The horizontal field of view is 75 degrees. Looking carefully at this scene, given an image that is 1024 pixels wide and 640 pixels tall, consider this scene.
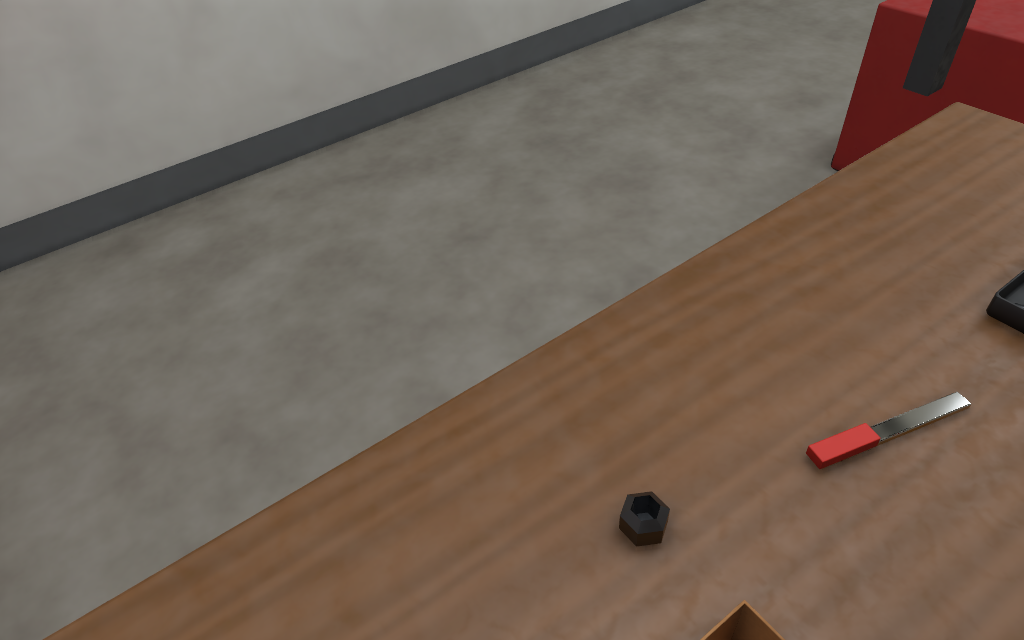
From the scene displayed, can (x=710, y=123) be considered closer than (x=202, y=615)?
No

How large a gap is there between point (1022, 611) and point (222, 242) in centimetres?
290.4

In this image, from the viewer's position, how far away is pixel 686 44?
13.206ft

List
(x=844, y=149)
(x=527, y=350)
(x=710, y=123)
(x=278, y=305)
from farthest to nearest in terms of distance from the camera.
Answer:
(x=710, y=123) > (x=844, y=149) > (x=278, y=305) > (x=527, y=350)

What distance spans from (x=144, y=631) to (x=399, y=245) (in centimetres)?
213.2

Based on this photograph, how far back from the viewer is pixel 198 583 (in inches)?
31.54

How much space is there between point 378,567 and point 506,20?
348.2cm

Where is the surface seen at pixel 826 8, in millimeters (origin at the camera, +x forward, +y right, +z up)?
(4264, 2007, 1988)

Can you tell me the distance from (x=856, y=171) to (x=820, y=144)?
2.01 m

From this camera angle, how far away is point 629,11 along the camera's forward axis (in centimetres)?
416.8

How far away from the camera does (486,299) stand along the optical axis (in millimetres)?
2507

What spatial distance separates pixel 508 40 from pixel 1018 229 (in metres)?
3.10

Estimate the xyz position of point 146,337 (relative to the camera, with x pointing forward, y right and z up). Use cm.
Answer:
(249.3, -136.4, -6.5)

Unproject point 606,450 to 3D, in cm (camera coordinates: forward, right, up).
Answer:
(89.4, 12.6, -17.5)

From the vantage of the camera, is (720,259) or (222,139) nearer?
(720,259)

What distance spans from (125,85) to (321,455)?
1.87 meters

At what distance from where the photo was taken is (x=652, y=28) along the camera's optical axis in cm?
423.8

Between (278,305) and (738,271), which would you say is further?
(278,305)

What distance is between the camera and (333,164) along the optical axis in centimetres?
330.7

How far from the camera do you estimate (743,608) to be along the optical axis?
2.121 feet

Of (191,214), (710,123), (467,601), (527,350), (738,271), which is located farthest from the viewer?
(710,123)

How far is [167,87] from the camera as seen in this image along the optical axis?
9.404 ft

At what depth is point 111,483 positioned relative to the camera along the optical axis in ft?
6.66
